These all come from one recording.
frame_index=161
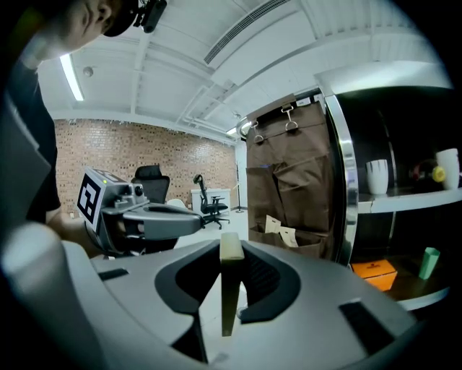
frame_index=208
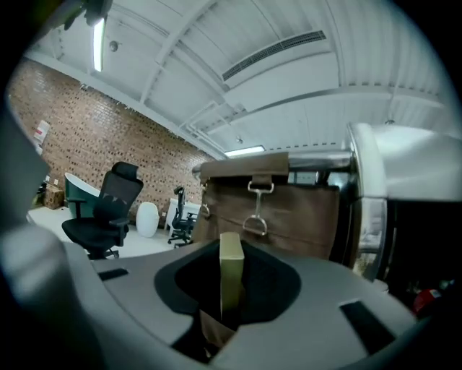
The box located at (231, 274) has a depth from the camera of 0.08 m.
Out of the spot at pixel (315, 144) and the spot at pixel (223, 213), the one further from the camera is the spot at pixel (315, 144).
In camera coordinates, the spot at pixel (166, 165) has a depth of 2.51 m.
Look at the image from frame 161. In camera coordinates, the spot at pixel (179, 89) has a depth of 1.71 m.
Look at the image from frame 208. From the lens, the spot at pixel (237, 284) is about 0.08 m away.
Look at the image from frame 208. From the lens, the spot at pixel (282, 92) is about 1.18 m away.
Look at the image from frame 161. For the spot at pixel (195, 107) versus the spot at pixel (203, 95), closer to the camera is the spot at pixel (203, 95).
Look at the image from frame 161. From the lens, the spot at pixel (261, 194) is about 0.31 m away.
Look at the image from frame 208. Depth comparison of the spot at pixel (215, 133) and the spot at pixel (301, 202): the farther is the spot at pixel (215, 133).
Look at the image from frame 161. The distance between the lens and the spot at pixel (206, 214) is 2.49 m.
